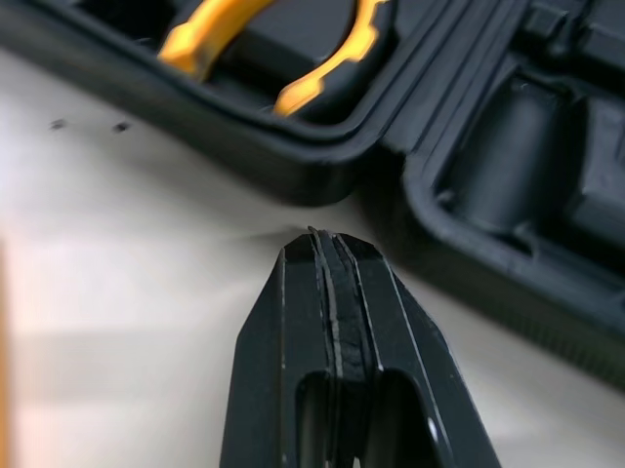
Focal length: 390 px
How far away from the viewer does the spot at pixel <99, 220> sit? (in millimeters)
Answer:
I'd say 105 mm.
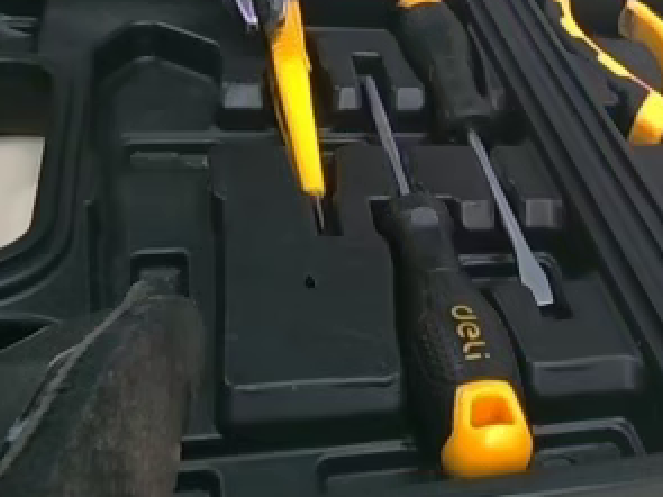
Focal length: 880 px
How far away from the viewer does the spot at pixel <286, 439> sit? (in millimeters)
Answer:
I'd say 193 mm.
